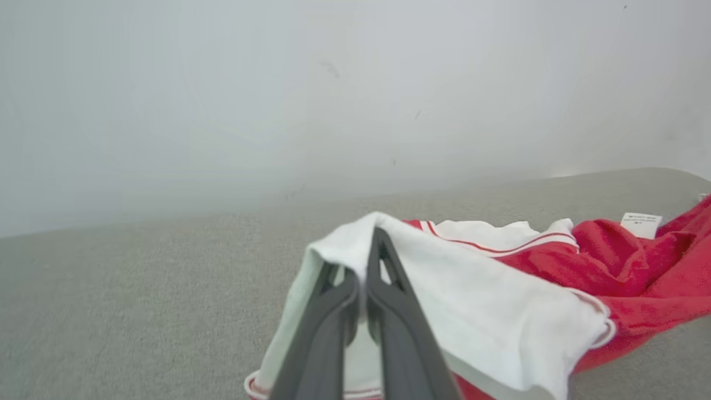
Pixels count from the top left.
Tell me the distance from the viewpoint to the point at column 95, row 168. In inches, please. 20.6in.
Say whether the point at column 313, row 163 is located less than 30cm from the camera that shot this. Nope.
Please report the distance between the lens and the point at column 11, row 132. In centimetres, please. 46.5cm.
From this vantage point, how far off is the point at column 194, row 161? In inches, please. 22.0in.
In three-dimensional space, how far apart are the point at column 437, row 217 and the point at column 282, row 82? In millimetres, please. 315mm.
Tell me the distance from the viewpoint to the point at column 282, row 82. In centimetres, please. 53.0cm.
